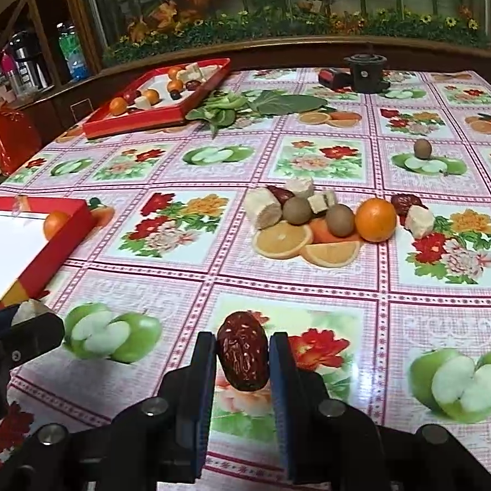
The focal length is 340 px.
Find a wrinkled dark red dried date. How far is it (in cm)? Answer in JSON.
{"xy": [242, 338], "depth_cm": 11.1}
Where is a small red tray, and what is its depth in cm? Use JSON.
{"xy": [100, 123], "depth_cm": 47.5}
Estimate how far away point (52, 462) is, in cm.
5.2
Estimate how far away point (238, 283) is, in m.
0.224
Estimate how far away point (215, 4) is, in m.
1.031
